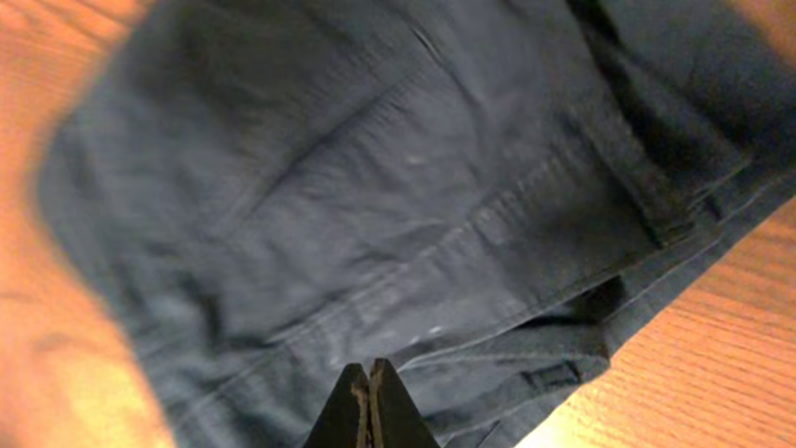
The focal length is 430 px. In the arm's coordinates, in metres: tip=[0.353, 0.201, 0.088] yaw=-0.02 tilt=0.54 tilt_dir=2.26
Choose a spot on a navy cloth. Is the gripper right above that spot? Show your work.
Navy cloth: pixel (430, 184)
Where the gripper would land: (440, 323)
Error right in the image: about -0.007 m
Error up in the image: about 0.055 m
Image right, in the arm's axes = (cos(yaw), sin(yaw)) = (cos(-0.02), sin(-0.02)) = (1.000, -0.020)
Image up, in the arm's axes = (-sin(yaw), cos(yaw)) = (0.020, 1.000)
Move = error right * image right + error up * image up = -0.007 * (1.000, -0.020) + 0.055 * (0.020, 1.000) = (-0.006, 0.055) m
Goal = tip + move = (0.353, 0.201) + (-0.006, 0.055) = (0.347, 0.256) m
Distance to move = sqrt((-0.006)^2 + 0.055^2) = 0.055 m
Lined up (within 0.02 m)? 0.055 >= 0.02, so no
